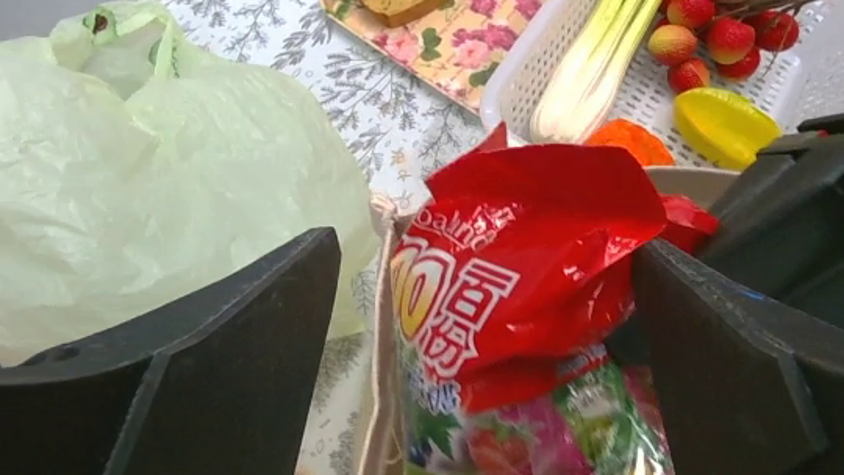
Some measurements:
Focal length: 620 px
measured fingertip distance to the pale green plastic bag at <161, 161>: 21.7 centimetres
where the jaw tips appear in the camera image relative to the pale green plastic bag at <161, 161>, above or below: below
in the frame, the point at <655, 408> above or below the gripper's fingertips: below
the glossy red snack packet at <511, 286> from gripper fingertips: 1.3 centimetres
